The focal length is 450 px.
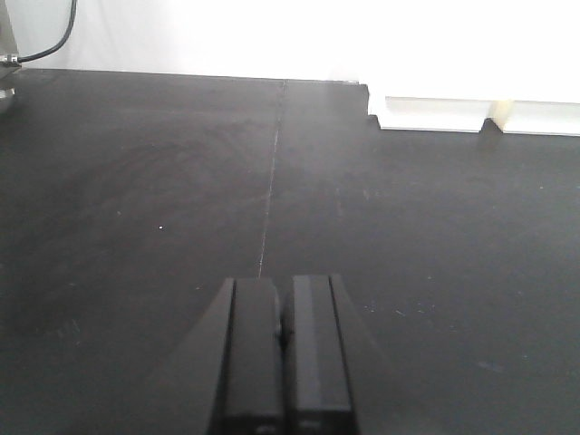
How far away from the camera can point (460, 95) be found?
547 millimetres

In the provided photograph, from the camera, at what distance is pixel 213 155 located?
20.24 inches

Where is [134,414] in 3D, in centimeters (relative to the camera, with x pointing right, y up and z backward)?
(-2.1, -3.2, -6.6)

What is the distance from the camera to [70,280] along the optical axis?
337 millimetres

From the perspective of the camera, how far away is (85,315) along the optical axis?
307 mm

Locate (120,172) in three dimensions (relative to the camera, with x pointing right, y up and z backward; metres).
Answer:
(-0.170, 0.027, -0.475)

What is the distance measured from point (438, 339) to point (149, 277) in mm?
212

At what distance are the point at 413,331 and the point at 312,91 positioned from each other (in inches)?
18.81

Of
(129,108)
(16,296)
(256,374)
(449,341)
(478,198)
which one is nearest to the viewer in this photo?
(256,374)

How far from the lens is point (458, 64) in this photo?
28.87 inches

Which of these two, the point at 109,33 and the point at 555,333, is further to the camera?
the point at 109,33

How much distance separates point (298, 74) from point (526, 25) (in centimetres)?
37.0

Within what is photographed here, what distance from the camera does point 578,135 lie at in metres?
0.59

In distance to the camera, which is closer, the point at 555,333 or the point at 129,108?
the point at 555,333

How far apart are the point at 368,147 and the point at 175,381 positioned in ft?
1.63

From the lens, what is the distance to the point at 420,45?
0.73 metres

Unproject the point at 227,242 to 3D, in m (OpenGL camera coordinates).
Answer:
(-0.045, -0.038, -0.380)

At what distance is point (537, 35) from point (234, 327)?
80.3cm

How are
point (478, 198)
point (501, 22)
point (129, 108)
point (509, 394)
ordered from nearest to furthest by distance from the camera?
1. point (509, 394)
2. point (478, 198)
3. point (129, 108)
4. point (501, 22)

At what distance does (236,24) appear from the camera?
2.437 feet

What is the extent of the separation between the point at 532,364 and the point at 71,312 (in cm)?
30.7

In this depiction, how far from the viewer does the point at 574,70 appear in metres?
0.65

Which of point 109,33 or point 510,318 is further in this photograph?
point 109,33
